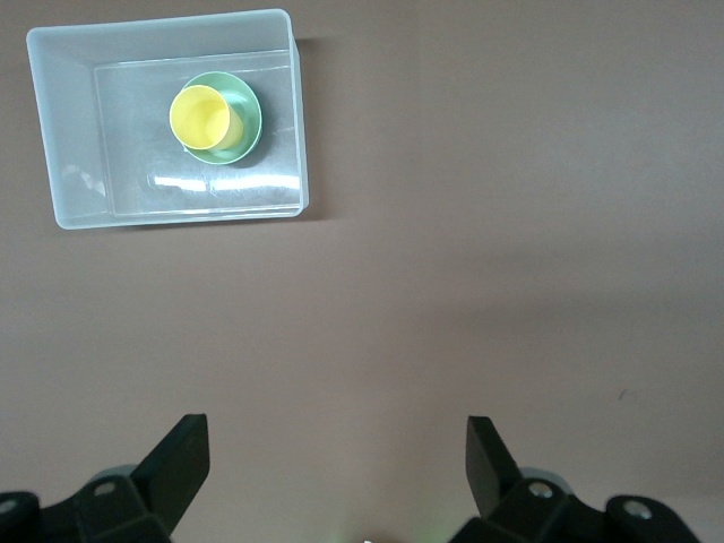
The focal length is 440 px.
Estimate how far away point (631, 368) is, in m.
0.651
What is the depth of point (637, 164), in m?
0.608
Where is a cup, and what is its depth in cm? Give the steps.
Location: (205, 123)
Endpoints: (170, 117), (239, 117)
Apparent span = 239 - 170 = 69 px
True span: about 8.4 cm
Depth = focal length * true span / apparent span = 440 * 8.4 / 69 = 53.6 cm
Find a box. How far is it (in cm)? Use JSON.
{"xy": [106, 79], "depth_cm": 62.0}
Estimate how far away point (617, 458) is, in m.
0.673
